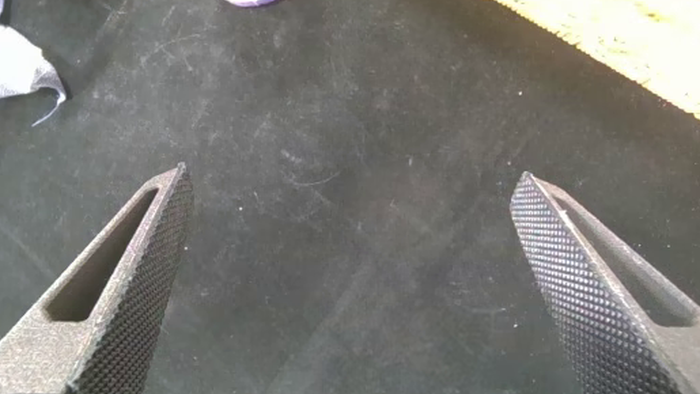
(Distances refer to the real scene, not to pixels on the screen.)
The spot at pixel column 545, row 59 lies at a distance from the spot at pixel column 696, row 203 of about 0.108 metres.
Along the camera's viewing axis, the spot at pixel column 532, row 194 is 0.121 metres out.
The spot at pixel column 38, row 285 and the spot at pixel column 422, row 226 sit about 0.269 metres from each other.
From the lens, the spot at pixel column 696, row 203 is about 0.241 metres away.
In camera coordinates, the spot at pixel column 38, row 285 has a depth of 0.295 metres.
